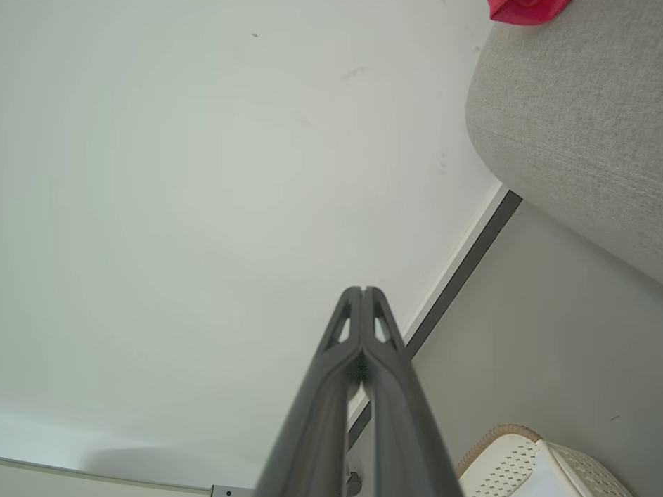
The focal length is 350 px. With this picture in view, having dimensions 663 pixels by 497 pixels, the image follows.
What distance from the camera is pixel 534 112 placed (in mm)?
264

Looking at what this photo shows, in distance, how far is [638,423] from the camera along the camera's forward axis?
36.8 cm

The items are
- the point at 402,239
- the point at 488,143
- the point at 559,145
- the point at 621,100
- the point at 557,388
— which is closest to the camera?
the point at 621,100

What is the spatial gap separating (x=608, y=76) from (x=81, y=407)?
1.180m

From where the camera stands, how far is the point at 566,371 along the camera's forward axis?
48.5 centimetres

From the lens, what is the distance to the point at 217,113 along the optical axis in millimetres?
610

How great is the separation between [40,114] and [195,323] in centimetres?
46.3

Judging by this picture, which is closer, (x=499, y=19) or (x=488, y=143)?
(x=499, y=19)

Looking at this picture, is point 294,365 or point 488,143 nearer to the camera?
point 488,143

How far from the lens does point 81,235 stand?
69.3cm

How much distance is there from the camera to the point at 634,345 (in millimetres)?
407

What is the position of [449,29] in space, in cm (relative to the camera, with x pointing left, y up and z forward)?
(-19.1, 35.6, 56.5)

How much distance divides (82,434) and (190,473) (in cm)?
32.2

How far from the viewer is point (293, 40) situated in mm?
567

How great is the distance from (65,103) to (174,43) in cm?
20.3

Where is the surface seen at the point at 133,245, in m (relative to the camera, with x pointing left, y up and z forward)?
(0.384, 0.004, 0.710)

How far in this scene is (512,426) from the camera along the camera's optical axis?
1.250 ft

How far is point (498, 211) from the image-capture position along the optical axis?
706 mm

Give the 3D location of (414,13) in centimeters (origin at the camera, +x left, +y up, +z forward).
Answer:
(-13.0, 37.0, 55.5)

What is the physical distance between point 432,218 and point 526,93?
44.6 cm

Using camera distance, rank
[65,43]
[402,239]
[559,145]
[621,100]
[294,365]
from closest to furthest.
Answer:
[621,100]
[559,145]
[65,43]
[402,239]
[294,365]

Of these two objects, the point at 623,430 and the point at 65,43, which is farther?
the point at 65,43

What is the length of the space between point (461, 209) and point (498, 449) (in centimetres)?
45.8
